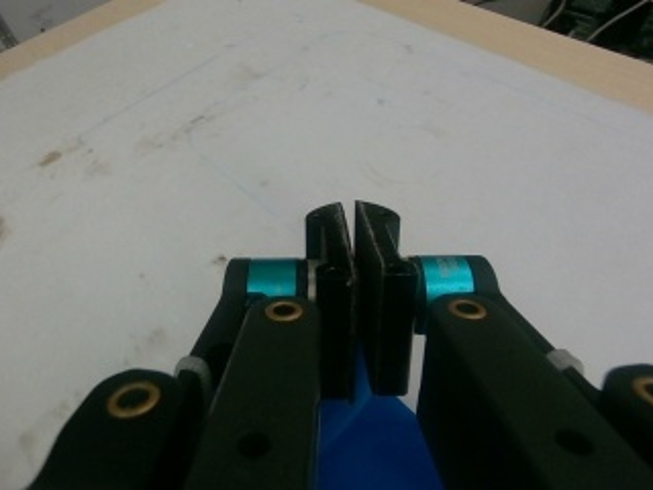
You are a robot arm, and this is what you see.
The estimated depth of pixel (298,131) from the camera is 293 millimetres.
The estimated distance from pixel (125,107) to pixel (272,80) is 114 millimetres.
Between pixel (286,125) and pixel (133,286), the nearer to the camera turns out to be pixel (133,286).
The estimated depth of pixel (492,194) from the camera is 246 millimetres.
